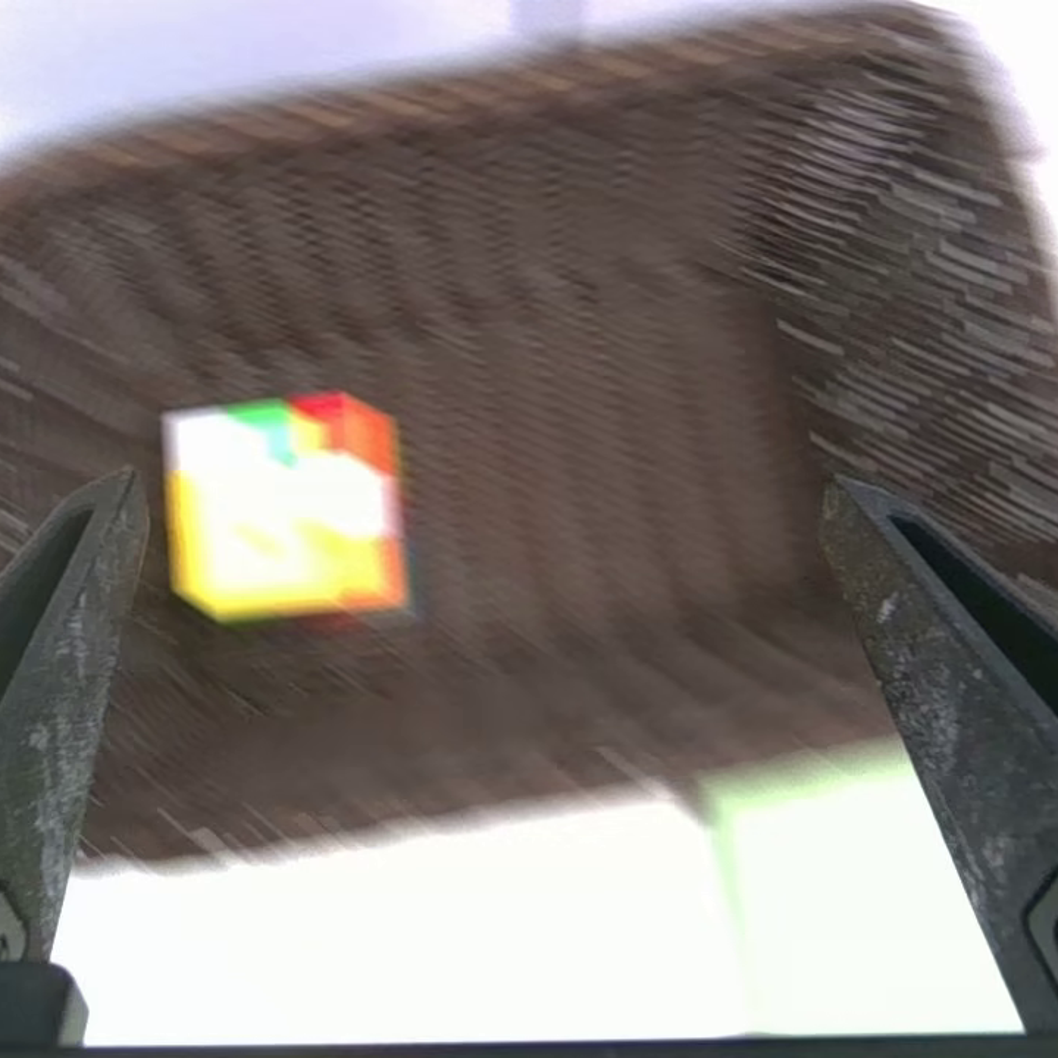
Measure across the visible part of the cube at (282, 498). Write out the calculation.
Actual span ≈ 6.4 cm
Opposite edges: (275, 401), (292, 616)
Span in the image = √((292 - 275)² + (616 - 401)²) = 216 px
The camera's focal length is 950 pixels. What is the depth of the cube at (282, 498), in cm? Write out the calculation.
Distance = focal length · actual span / span in the image = 950 · 6.4 / 216 = 28.1 cm
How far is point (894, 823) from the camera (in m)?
0.31
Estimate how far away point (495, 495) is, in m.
0.34
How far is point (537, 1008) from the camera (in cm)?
30.8
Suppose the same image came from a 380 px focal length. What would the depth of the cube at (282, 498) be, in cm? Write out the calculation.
Distance = focal length · actual span / span in the image = 380 · 6.4 / 216 = 11.3 cm
